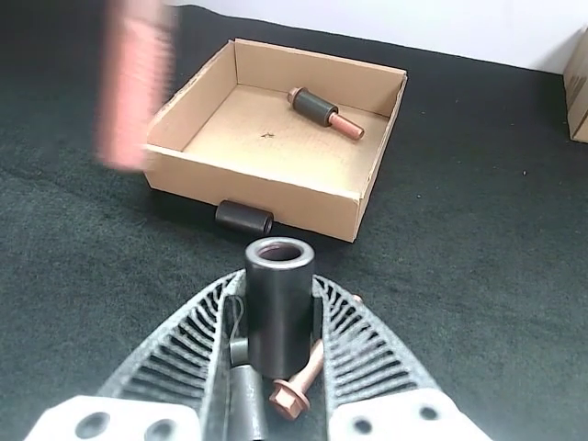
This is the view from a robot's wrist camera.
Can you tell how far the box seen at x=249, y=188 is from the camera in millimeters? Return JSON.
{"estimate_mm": 271}

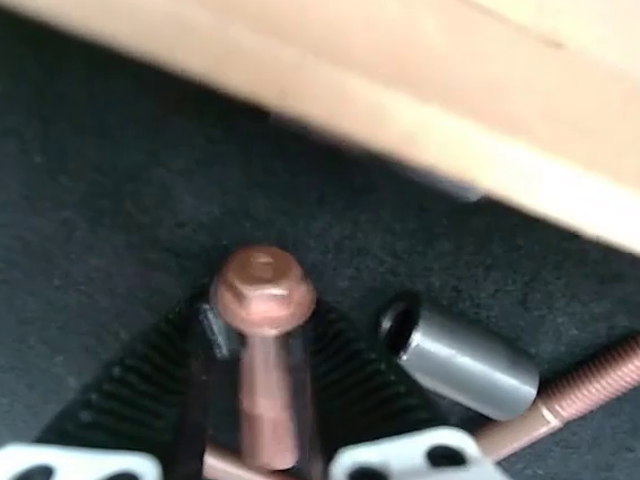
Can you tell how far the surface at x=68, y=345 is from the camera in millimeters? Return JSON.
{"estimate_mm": 147}

